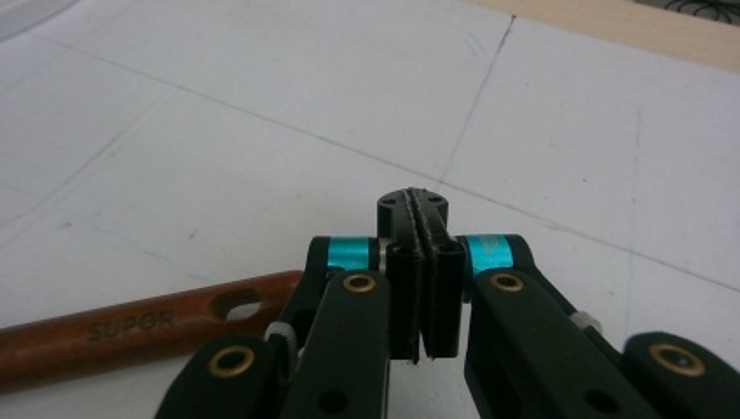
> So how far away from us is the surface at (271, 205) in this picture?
5.6 inches from the camera.
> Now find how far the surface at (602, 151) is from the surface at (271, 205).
Approximately 5.5 inches.
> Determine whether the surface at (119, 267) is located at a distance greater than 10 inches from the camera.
No
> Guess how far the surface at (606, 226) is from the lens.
Looks like 5.5 inches.
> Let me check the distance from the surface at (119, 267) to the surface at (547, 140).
The distance is about 6.8 inches.
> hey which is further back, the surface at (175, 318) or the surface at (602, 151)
The surface at (602, 151) is more distant.
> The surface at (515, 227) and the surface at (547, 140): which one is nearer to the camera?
That's the surface at (515, 227).
